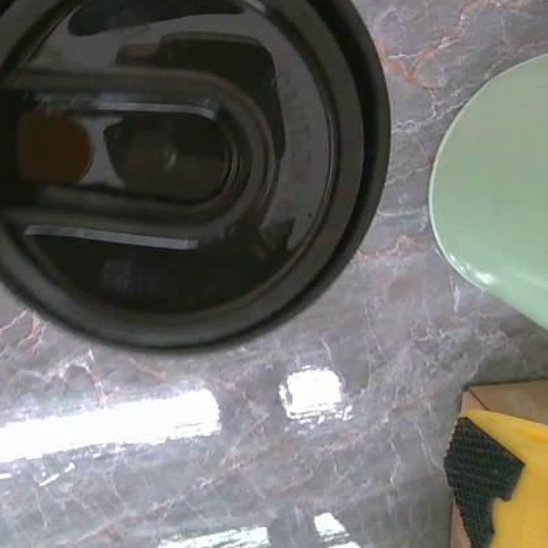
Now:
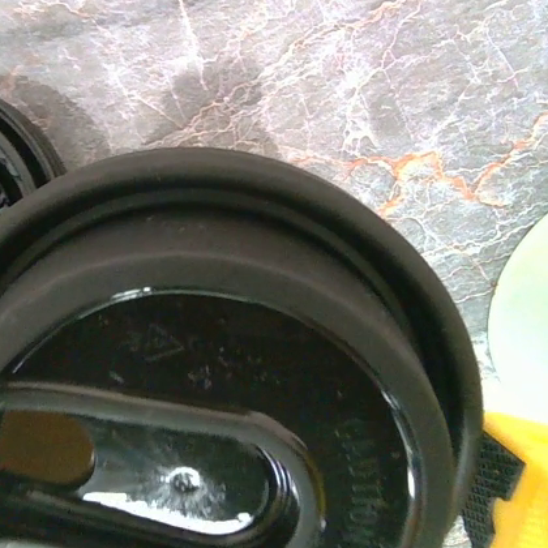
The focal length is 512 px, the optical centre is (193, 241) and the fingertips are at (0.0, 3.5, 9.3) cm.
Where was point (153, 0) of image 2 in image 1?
out of view
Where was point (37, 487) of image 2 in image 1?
[50, 185]
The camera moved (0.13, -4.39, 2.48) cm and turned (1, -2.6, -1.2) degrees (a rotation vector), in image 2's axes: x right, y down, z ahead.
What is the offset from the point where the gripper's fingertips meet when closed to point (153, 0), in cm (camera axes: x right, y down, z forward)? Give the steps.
Match in image 1: out of view, so can't triangulate
Estimated depth ≈ 16.3 cm
Right of the camera = (x − centre x) × depth / focal length = (153 − 193) × 16.3 / 512 = -1.3 cm
Down from the camera = (y − centre y) × depth / focal length = (0 − 241) × 16.3 / 512 = -7.7 cm
From the fingertips = (right, down, depth) − fingertips = (-1.3, -7.7, 16.3) − (0.0, 3.5, 9.3) = (-1.3, -11.2, 7.0) cm
Between the fingers? no
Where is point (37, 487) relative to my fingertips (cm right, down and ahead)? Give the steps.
Match in image 1: (50, 185)
Lens distortion: small
With the camera's turn undone = (50, 185) rotated by (-1, 2.6, 1.2) degrees = (76, 192)
Shift in y = 192 − 487 = -295 px
Pixels from centre = 192 − 241 = -49 px
Depth = (focal length × move down − pixels from centre × move ahead) / shift = (512 × (-4.39) − (-49) × 2.48) / (-295) = (-2247.68 − (-121.52)) / (-295) = -2126.16 / (-295) = 7.2 cm
Right of the camera = (x − centre x) × depth / focal length = (37 − 193) × 7.2 / 512 = -2.2 cm
Down from the camera = (y − centre y) × depth / focal length = (487 − 241) × 7.2 / 512 = 3.5 cm
From the fingertips = (right, down, depth) − fingertips = (-2.2, 3.5, 7.2) − (0.0, 3.5, 9.3) = (-2.2, 0.0, -2.1) cm
Between the fingers? maybe
